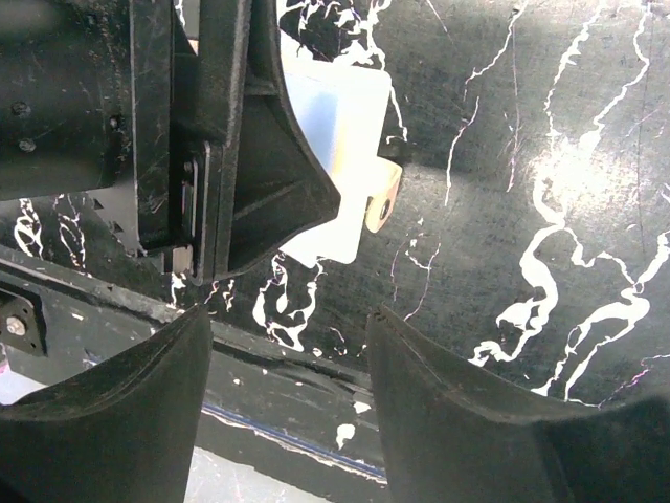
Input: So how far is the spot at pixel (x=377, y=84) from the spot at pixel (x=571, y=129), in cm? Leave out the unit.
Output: 8.8
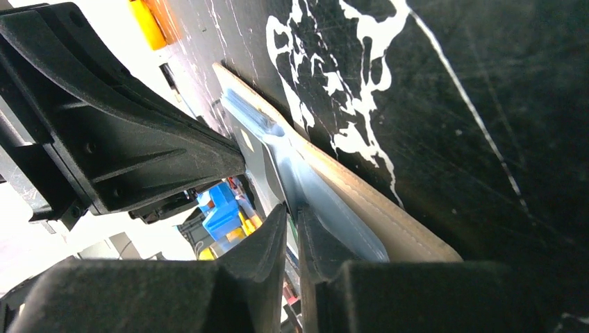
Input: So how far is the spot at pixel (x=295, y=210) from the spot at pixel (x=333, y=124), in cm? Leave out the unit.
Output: 5.4
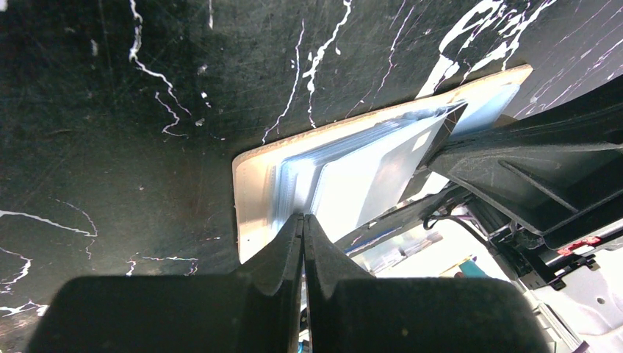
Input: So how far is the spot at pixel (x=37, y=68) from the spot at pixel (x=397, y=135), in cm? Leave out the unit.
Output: 11.5
